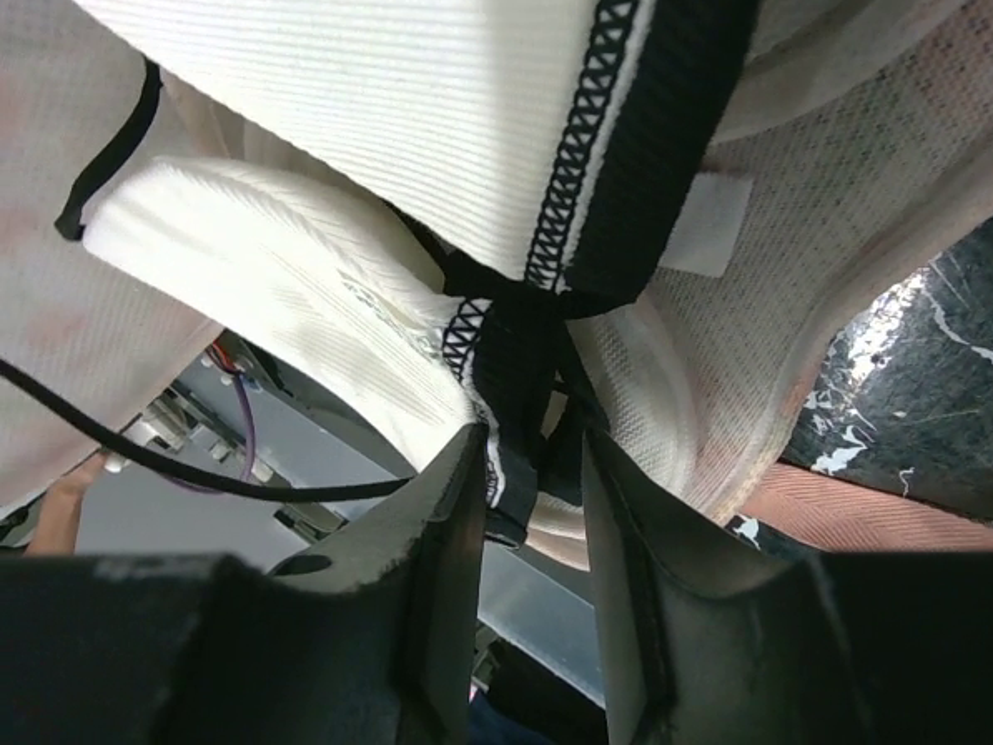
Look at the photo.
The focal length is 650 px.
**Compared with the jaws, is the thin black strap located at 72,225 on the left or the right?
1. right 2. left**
2

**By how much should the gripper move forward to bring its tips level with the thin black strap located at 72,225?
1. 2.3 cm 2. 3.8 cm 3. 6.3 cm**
3

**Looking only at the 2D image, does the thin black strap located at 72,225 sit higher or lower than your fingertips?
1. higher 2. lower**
1

